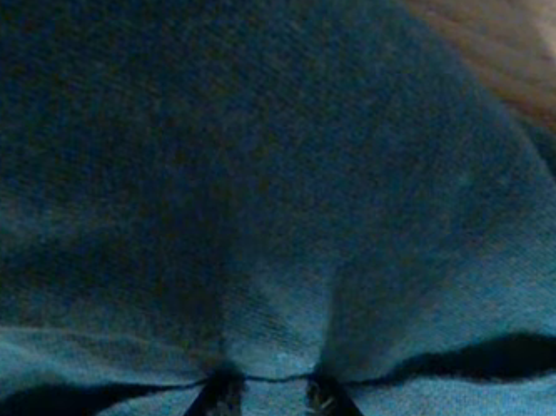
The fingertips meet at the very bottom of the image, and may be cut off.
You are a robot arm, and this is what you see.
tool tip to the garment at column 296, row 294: 0.9 in
